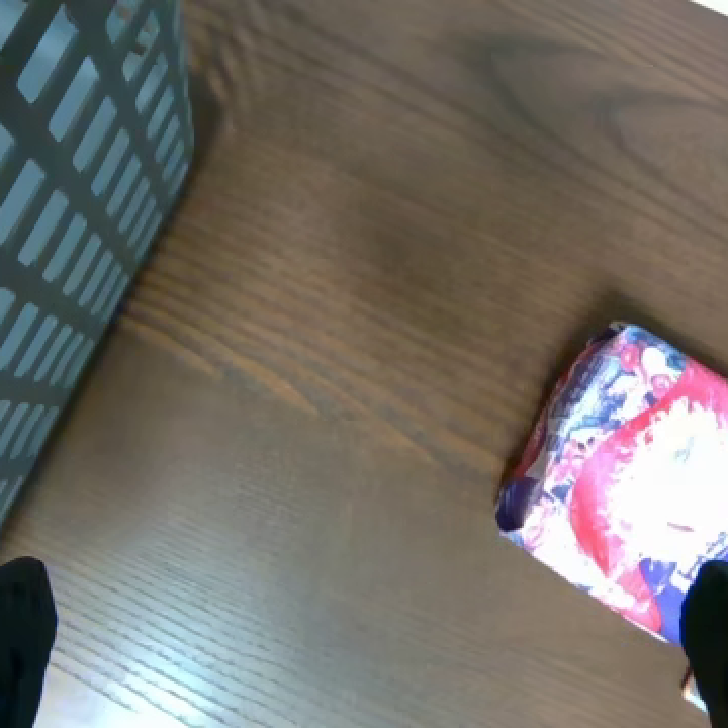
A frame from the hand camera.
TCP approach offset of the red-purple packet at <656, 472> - 196 millimeters
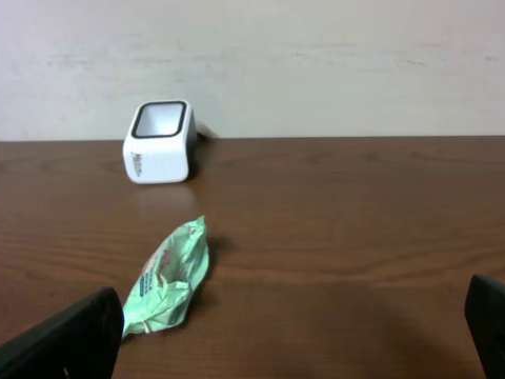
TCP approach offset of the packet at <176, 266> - 164 millimeters
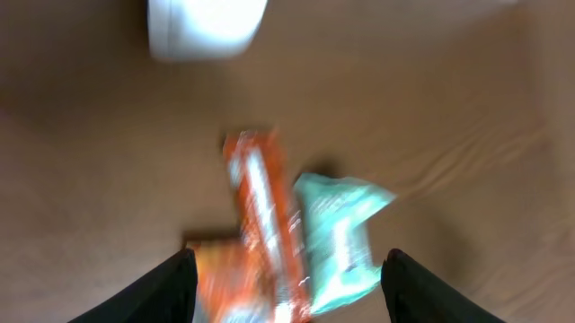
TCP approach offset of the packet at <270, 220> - 131 millimeters
